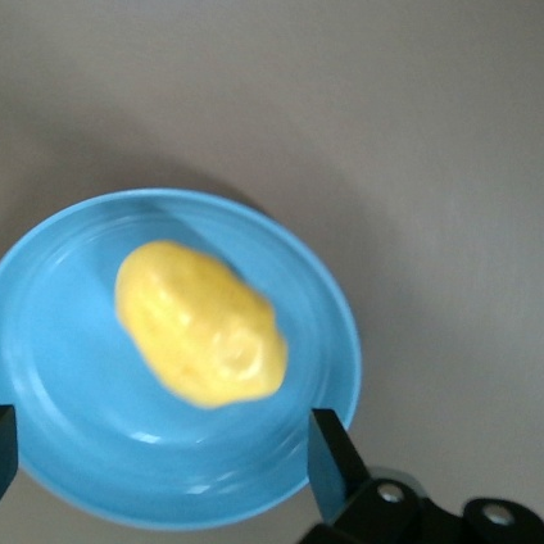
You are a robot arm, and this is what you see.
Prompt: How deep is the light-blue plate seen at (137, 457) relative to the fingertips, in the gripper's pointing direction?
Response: 11.1 centimeters.

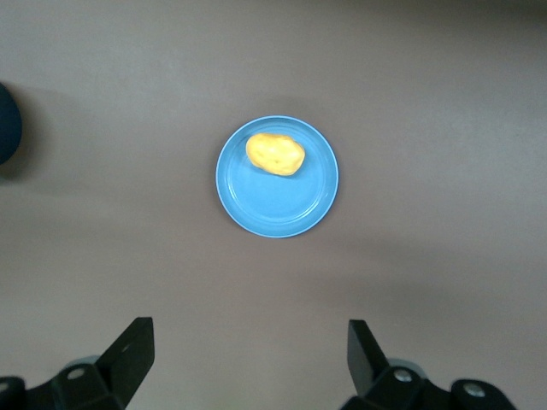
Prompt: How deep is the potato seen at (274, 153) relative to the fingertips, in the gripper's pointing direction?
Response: 34.6 centimeters.

